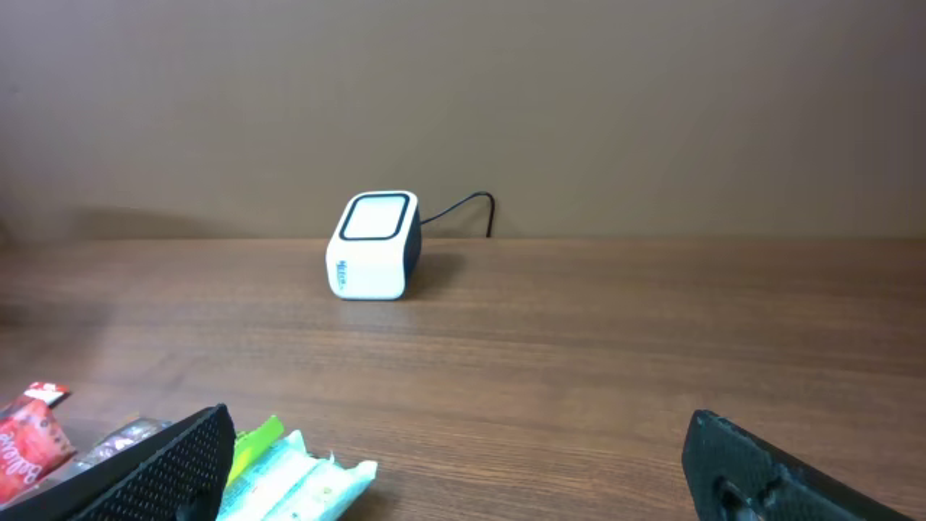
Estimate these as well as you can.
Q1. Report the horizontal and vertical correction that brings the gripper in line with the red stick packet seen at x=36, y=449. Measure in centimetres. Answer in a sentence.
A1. Before approaching the red stick packet seen at x=36, y=449, the arm must first move 29.7cm left and 18.6cm down.

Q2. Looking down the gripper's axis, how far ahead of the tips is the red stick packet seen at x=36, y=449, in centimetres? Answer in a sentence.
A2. To be level with the red stick packet seen at x=36, y=449, the gripper must still advance 16.8cm.

